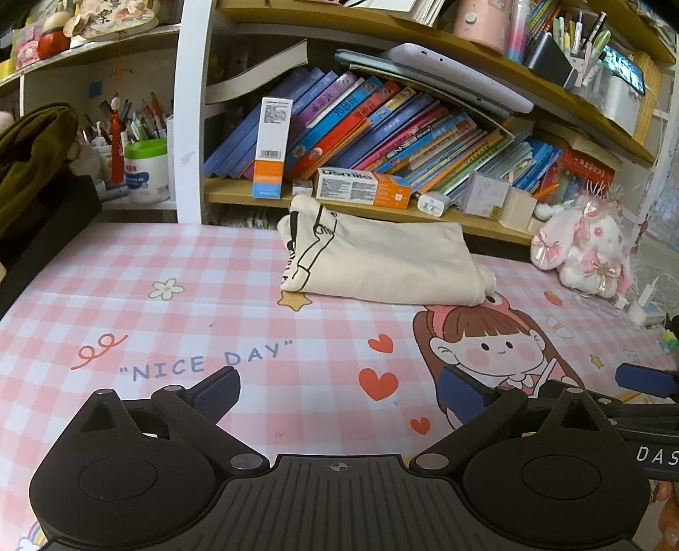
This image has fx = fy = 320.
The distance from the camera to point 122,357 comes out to 220 mm.
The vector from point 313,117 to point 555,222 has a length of 445 mm.
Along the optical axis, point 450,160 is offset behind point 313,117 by 66 mm.
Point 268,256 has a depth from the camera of 380 mm.
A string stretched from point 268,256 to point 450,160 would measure 347 mm.
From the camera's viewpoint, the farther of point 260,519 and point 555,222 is point 555,222.
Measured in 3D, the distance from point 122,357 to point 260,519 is 248 mm.
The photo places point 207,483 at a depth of 49 mm.
